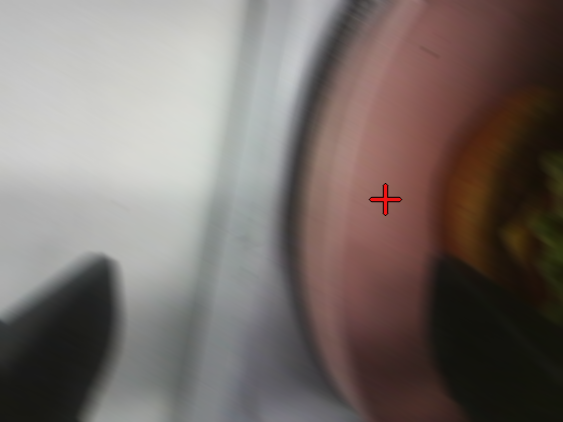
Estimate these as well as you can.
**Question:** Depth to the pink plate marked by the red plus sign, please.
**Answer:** 21.7 cm

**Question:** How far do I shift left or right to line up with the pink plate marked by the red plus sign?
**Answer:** 5.0 cm to the right

